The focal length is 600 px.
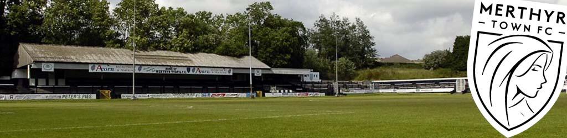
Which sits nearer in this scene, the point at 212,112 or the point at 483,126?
the point at 483,126

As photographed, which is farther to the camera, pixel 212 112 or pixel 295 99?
pixel 295 99

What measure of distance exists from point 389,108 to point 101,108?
1469cm

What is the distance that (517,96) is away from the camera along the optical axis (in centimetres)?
288

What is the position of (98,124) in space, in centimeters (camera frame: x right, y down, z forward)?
(-511, 154, 1648)

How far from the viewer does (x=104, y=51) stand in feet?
252

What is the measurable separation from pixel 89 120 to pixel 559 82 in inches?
680

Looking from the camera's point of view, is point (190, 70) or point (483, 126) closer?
point (483, 126)

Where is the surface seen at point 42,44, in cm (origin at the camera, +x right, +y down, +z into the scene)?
(-2905, -290, 7200)

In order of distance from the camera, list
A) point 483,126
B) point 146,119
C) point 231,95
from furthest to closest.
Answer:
point 231,95 → point 146,119 → point 483,126

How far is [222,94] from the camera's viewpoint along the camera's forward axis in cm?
7069

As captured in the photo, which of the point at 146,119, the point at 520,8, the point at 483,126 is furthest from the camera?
the point at 146,119

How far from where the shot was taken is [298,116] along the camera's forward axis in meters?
20.6

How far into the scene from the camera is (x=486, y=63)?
2873 mm

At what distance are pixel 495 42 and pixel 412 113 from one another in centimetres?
1884

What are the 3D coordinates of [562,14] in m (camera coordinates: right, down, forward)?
(1.34, -0.26, 2.87)

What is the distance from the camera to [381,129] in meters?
13.6

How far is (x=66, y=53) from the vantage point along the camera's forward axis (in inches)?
2822

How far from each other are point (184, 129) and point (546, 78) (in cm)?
1208

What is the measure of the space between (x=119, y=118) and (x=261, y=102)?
2501 centimetres

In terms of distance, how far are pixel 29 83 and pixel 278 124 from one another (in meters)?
58.7

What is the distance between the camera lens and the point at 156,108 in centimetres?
3014

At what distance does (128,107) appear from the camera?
32438mm
